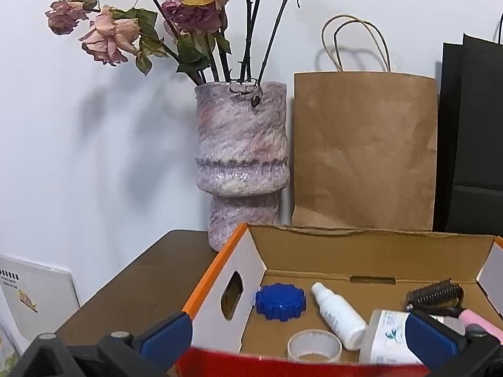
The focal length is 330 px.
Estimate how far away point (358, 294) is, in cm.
38.4
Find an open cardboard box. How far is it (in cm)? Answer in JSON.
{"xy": [346, 250], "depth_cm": 40.4}
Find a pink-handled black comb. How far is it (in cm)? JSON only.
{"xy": [435, 293], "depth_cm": 35.0}
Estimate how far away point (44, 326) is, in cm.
77.1
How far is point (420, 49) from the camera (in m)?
0.430
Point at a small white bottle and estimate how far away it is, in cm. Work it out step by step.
Location: (337, 315)
Opposite edges: (327, 323), (351, 305)
Apparent span = √((351 − 327)² + (323 − 305)²) = 30 px
True span ≈ 2.9 cm
Depth = focal length × true span ÷ apparent span = 330 × 2.9 ÷ 30 = 31.9 cm
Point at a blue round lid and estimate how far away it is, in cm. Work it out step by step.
Location: (279, 300)
Opposite edges: (254, 299), (306, 305)
Apparent span = √((306 − 254)² + (305 − 299)²) = 52 px
True span ≈ 5.4 cm
Depth = focal length × true span ÷ apparent span = 330 × 5.4 ÷ 52 = 34.3 cm
